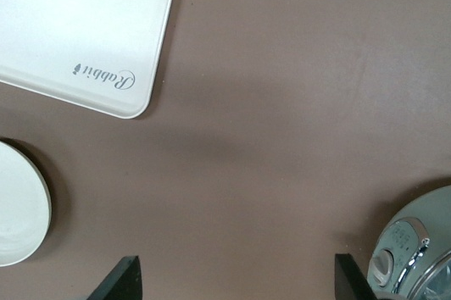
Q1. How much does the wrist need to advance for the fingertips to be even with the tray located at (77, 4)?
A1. 11.5 inches.

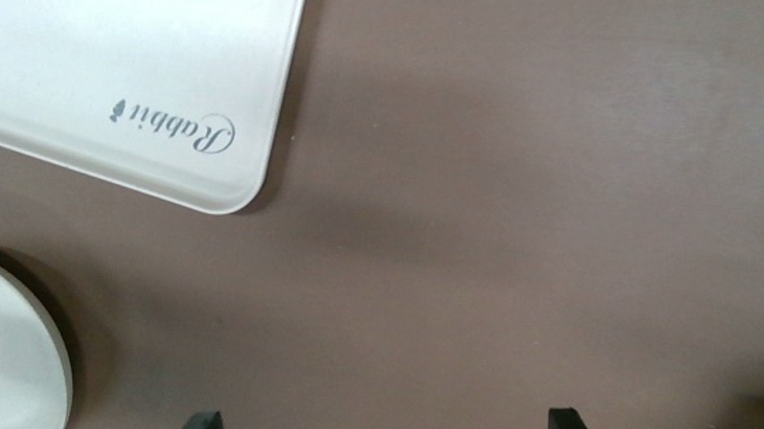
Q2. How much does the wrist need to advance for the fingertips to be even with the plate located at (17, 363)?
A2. 9.6 inches.

